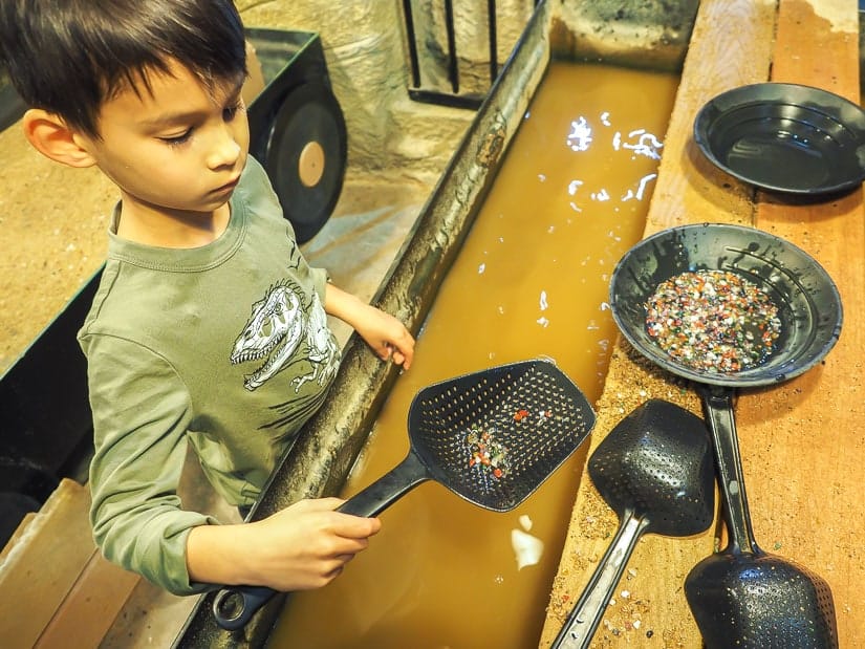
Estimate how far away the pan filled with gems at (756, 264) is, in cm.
98.1
